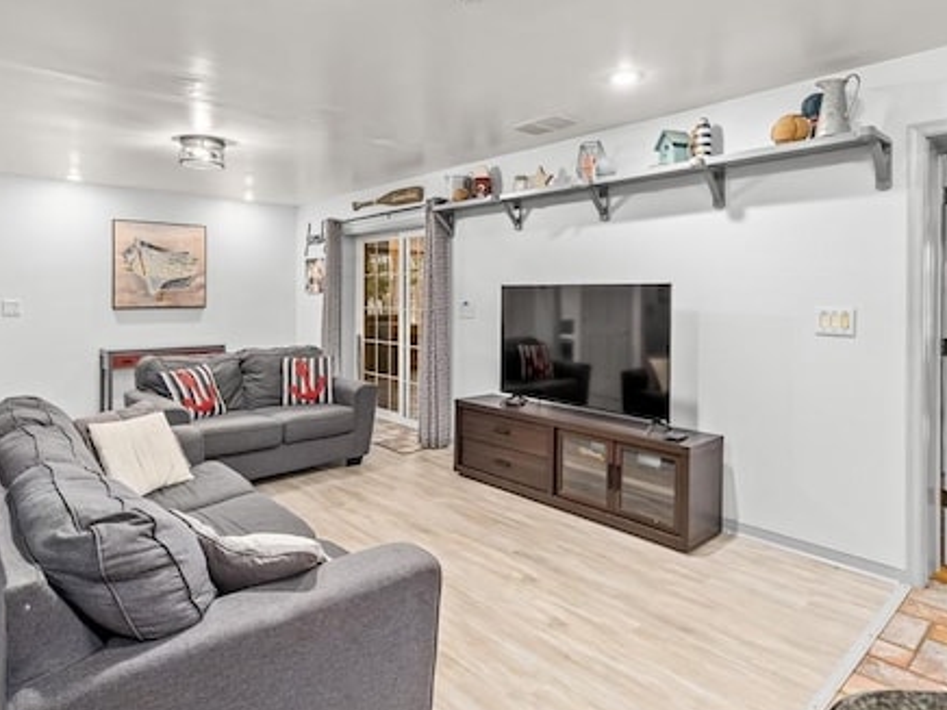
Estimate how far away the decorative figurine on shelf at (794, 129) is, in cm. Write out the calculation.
Edge pixels: (769, 133), (813, 124)
Physical span ≈ 21.3 cm
Span in pixels = √((813 - 769)² + (133 - 124)²) = 45 px
Focal length ≈ 640 px
Distance from the camera = focal length × physical span / span in pixels = 640 × 21.3 / 45 = 302.9 cm
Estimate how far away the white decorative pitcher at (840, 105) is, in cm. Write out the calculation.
Edge pixels: (837, 74), (837, 135)
Physical span ≈ 27.9 cm
Span in pixels = 135 - 74 = 61 px
Distance from the camera = focal length × physical span / span in pixels = 640 × 27.9 / 61 = 292.7 cm
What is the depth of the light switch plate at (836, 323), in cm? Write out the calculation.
Edge pixels: (816, 323), (856, 323)
Physical span ≈ 19.7 cm
Span in pixels = 856 - 816 = 40 px
Distance from the camera = focal length × physical span / span in pixels = 640 × 19.7 / 40 = 315.2 cm
